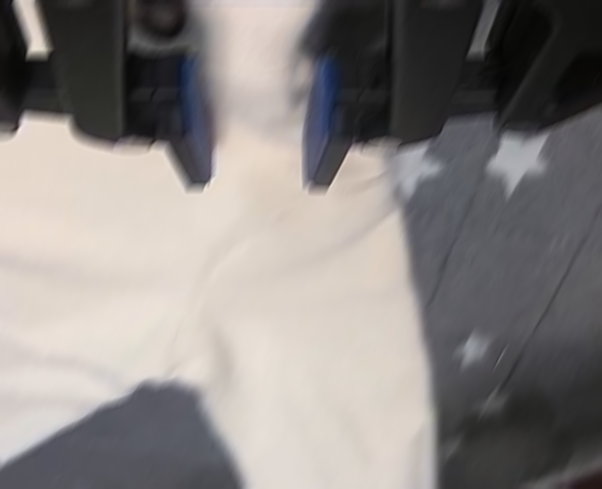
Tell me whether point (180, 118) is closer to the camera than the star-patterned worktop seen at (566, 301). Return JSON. {"estimate": true}
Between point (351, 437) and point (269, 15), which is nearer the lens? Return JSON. {"estimate": "point (269, 15)"}
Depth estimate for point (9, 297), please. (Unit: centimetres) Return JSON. {"estimate_cm": 22.6}
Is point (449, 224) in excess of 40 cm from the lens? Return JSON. {"estimate": false}
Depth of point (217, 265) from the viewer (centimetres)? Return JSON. {"estimate_cm": 20.1}
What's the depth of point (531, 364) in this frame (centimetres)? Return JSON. {"estimate_cm": 26.1}
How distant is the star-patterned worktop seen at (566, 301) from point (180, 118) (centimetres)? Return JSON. {"estimate_cm": 18.8}
